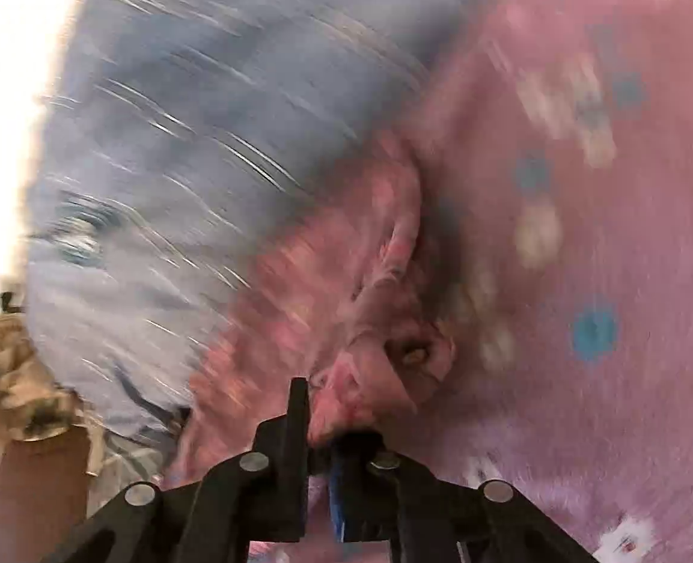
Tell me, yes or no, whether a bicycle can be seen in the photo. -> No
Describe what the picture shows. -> A black two-fingered gripper reaches toward a bunched-up part of a pinkish-purple floral fabric, with a blue fabric with pale streaks beside it.
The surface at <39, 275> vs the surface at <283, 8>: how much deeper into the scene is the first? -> 22.3 cm farther.
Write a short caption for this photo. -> Gripper at a bunched floral cloth
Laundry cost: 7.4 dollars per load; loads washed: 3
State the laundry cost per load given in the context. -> 7.4 dollars per load
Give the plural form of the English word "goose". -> Geese
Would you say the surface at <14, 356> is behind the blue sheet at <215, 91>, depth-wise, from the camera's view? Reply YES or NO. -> YES
